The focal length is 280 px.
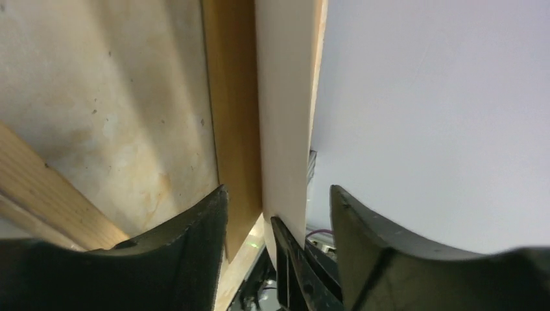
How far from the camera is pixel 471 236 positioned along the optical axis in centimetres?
70.4

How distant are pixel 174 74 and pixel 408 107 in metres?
0.535

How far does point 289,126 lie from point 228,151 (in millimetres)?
90

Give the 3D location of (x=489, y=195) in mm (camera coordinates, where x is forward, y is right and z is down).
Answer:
(627, 475, 90)

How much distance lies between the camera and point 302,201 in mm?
222

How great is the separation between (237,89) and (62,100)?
152 mm

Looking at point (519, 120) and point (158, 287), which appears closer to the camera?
point (158, 287)

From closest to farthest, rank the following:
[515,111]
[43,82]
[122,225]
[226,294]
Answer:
[43,82] < [122,225] < [226,294] < [515,111]

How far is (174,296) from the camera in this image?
7.8 centimetres

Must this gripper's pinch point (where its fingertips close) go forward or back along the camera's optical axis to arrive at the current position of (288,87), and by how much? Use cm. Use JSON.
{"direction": "forward", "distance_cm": 4.5}

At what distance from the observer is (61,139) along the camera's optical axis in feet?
0.405

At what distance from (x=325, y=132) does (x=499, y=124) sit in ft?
1.157

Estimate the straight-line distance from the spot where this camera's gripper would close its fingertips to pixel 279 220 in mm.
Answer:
123

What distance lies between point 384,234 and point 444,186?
2.229 ft

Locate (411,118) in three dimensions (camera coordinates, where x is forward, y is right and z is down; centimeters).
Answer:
(60.0, 28.3, -8.0)

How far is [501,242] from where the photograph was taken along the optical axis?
684mm

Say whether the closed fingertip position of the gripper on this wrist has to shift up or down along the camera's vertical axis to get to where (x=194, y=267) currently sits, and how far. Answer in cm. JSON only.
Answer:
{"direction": "down", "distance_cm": 1.9}

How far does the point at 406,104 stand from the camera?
0.589 metres

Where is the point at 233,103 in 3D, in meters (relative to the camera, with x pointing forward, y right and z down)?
(0.258, -0.042, -0.048)

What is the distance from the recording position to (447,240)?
738 millimetres

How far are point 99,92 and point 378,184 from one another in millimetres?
690

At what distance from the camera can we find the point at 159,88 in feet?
0.560

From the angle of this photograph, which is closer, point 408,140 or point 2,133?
point 2,133

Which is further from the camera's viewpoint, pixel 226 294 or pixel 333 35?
pixel 333 35

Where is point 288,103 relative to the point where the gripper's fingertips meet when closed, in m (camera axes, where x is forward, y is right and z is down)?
(0.051, 0.006, -0.056)

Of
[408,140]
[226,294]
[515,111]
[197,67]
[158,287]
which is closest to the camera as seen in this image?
[158,287]

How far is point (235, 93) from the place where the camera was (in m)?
0.257
